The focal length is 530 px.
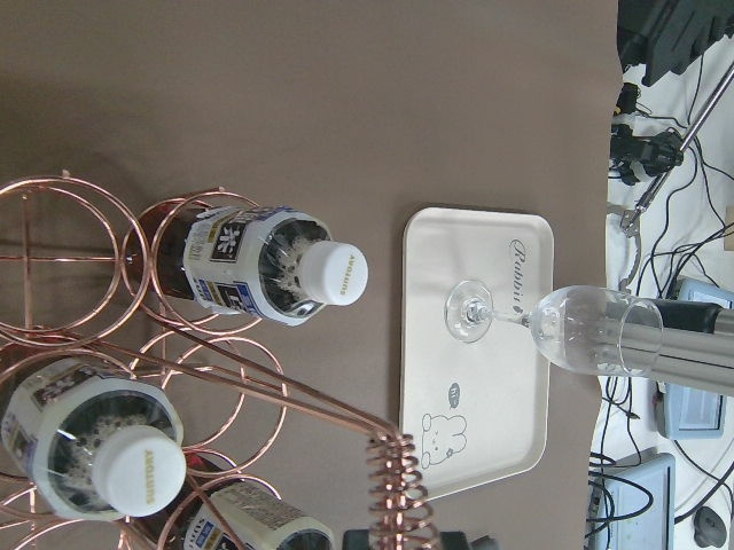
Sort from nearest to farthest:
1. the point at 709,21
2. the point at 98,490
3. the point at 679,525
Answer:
1. the point at 98,490
2. the point at 709,21
3. the point at 679,525

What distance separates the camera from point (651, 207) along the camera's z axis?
962 millimetres

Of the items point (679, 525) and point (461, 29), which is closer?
point (461, 29)

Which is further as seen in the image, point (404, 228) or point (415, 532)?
point (404, 228)

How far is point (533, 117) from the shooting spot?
0.63 meters

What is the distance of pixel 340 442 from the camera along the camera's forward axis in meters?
0.51

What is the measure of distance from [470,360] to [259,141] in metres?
0.33

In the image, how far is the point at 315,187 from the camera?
483 millimetres

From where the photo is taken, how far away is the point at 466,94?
572 millimetres

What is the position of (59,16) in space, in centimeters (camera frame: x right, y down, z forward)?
(-21.5, -18.3, 37.0)

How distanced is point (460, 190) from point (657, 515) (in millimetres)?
797

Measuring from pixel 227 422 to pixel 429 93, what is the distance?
372 mm

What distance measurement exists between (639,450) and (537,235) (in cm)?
56.7

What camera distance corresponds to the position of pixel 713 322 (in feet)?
2.39

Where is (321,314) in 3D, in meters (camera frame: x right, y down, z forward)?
(-0.042, 0.034, 0.493)

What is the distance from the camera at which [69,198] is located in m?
0.38

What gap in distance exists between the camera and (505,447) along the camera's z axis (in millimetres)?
633

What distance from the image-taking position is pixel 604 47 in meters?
0.69

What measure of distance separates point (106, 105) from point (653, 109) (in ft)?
2.98

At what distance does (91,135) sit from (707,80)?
1.12m

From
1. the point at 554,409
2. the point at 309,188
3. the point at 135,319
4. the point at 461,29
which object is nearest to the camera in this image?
the point at 135,319

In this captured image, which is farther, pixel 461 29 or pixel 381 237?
pixel 461 29

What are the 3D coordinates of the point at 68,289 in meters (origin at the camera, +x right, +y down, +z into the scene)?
(-0.215, 0.008, 0.382)
